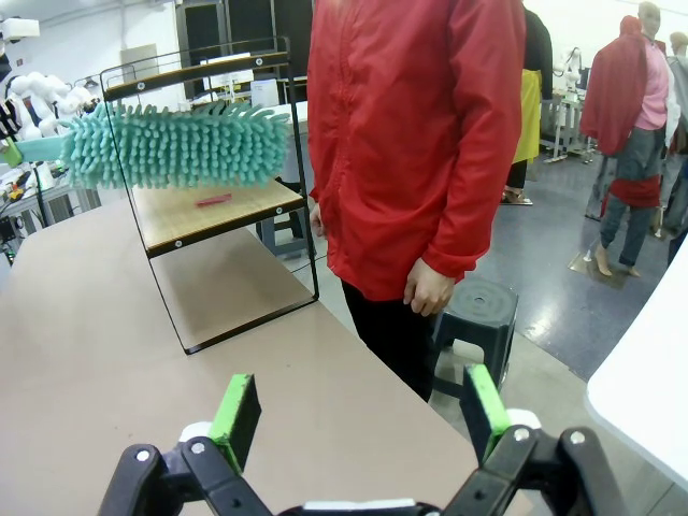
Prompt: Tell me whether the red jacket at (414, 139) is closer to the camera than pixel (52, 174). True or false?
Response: true

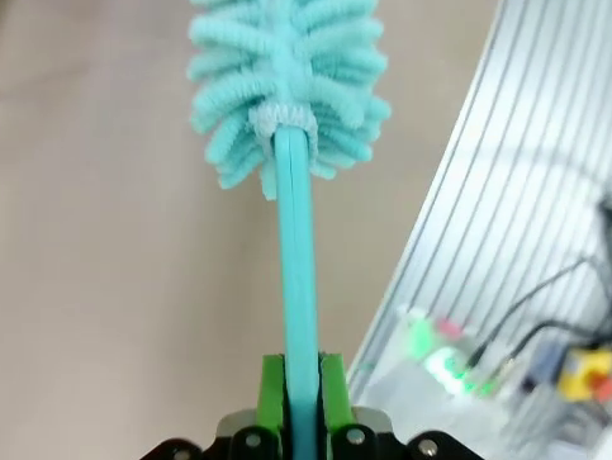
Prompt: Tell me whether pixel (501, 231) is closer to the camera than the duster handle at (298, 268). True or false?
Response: false

